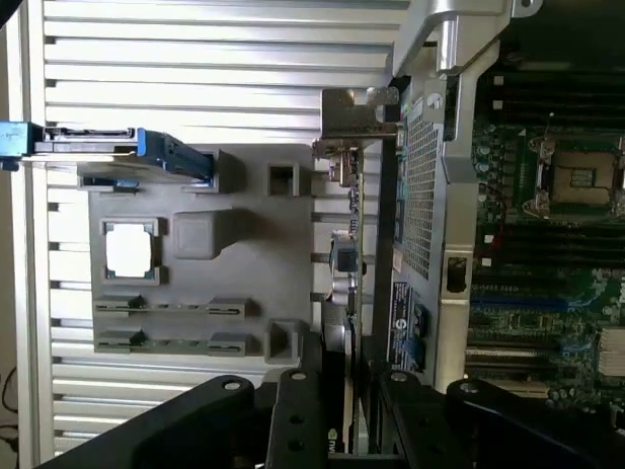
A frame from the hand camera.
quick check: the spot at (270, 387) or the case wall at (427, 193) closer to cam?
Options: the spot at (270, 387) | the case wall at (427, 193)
the spot at (270, 387)
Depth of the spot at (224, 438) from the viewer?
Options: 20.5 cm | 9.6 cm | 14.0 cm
9.6 cm
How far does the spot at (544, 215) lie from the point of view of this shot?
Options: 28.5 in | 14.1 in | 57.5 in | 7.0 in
14.1 in
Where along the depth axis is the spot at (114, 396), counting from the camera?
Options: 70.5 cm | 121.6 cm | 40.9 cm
40.9 cm
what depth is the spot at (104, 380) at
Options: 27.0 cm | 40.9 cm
40.9 cm
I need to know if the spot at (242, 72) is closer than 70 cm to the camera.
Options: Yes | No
Yes
